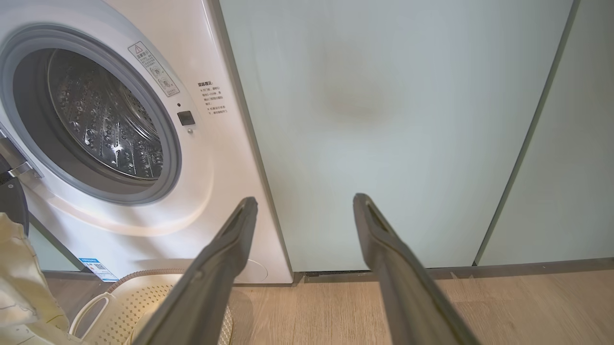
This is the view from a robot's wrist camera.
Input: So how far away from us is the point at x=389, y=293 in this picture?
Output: approximately 7 centimeters
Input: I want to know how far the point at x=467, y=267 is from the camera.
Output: approximately 58 centimeters
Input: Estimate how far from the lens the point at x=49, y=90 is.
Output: approximately 43 centimeters
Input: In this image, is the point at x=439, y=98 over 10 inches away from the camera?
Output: yep
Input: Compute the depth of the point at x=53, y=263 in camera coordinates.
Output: approximately 66 centimeters
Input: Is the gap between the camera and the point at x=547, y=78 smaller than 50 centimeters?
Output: yep
